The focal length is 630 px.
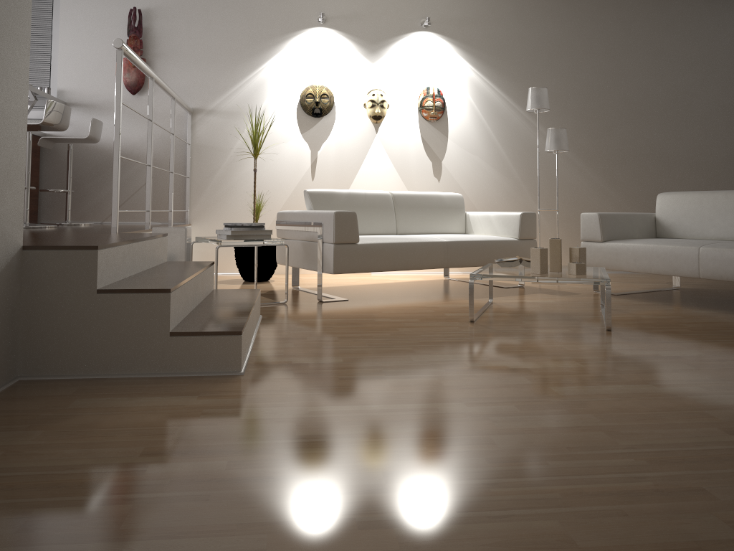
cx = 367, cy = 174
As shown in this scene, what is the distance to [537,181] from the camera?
6.02 m

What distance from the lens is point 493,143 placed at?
19.7 ft

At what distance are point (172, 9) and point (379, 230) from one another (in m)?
2.85

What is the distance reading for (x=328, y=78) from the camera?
5851mm

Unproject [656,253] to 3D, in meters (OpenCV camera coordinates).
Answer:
(1.85, 0.50, 4.01)

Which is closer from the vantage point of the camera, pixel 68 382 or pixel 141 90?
pixel 68 382

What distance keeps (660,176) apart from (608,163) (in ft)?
1.81

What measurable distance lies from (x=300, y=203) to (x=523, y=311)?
2644 mm

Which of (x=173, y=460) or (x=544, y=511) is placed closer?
(x=544, y=511)

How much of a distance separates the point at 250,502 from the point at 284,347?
4.64 ft

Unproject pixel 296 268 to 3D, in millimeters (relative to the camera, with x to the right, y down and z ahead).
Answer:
(-530, 703, 4711)

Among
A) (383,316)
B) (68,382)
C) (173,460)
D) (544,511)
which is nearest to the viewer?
(544,511)

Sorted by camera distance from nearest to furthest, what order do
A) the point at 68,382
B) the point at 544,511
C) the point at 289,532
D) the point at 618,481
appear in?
the point at 289,532 → the point at 544,511 → the point at 618,481 → the point at 68,382

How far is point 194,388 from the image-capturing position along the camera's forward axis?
2041mm

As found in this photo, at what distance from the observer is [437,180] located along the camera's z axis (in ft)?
19.4

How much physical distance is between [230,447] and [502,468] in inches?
25.6

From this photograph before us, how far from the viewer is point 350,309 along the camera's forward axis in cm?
369

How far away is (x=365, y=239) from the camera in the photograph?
4.11 metres

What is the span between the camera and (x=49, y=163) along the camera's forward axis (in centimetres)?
553

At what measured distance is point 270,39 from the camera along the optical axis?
581cm

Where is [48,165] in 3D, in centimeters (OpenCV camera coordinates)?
(-281, -8, 553)

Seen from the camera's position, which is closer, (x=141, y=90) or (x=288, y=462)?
(x=288, y=462)

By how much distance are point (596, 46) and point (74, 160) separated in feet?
16.4
